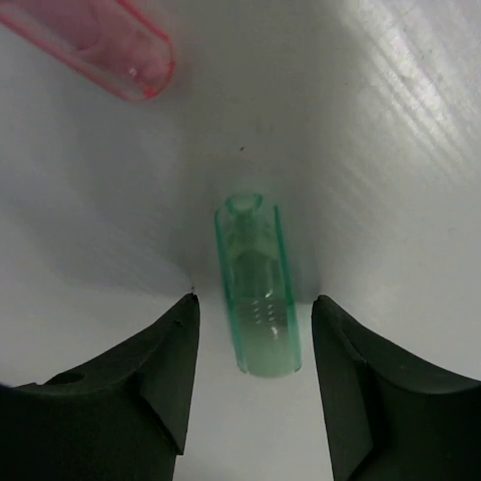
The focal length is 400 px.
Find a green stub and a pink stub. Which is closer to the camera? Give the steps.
Green stub: at (257, 278), depth ≈ 14.0 cm
Pink stub: at (102, 37), depth ≈ 9.2 cm
Depths: 9.2 < 14.0
Answer: pink stub
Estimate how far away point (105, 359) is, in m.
0.087
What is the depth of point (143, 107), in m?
0.110
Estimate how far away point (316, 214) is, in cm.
12.9
